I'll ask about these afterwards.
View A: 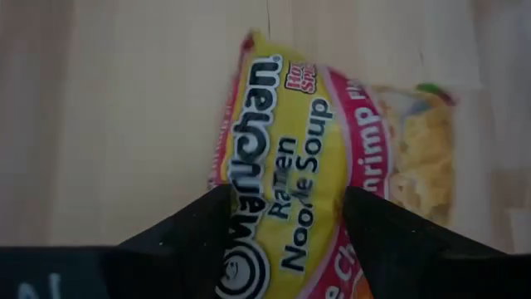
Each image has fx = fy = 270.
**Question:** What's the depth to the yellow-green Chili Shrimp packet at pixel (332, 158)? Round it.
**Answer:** Roughly 4 inches.

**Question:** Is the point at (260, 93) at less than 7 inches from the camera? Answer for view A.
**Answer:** Yes.

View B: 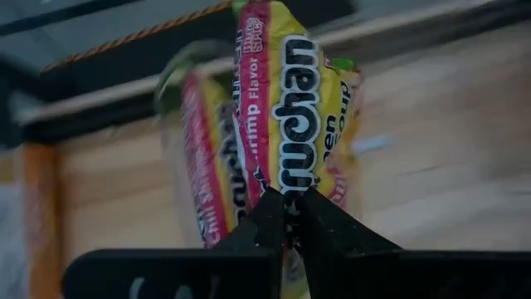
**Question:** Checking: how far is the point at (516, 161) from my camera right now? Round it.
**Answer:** Roughly 8 inches.

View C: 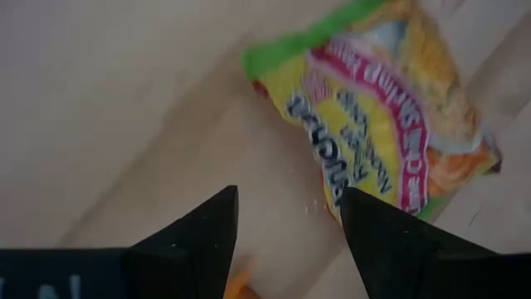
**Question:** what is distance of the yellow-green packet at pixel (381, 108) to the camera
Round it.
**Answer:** Roughly 5 inches.

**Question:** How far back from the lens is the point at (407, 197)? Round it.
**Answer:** Roughly 6 inches.

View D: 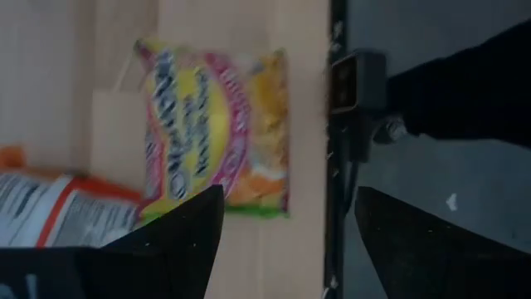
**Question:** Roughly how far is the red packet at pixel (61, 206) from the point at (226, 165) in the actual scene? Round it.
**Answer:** Roughly 4 inches.

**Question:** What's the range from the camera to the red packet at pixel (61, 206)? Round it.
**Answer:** Roughly 7 inches.

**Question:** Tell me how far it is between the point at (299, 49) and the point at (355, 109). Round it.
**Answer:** Roughly 3 inches.

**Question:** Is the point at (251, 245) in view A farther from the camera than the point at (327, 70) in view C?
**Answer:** No.

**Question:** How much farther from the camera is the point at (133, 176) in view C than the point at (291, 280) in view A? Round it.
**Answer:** 2 inches.

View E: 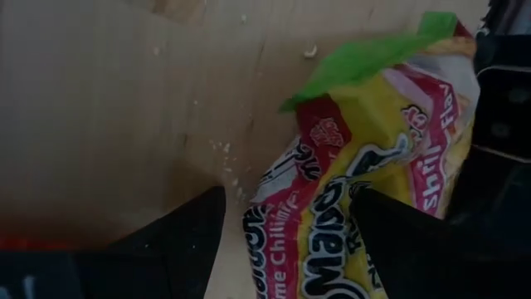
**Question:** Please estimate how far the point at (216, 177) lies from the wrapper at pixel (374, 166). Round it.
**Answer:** Roughly 2 inches.

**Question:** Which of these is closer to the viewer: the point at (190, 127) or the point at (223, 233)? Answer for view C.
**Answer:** The point at (223, 233).

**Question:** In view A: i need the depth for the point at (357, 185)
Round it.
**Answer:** Roughly 4 inches.

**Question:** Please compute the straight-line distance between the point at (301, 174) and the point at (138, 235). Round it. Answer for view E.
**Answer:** Roughly 2 inches.

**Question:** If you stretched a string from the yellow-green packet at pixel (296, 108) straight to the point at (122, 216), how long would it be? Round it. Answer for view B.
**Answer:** Roughly 8 inches.

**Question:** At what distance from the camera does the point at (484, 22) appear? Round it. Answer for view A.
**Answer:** Roughly 7 inches.

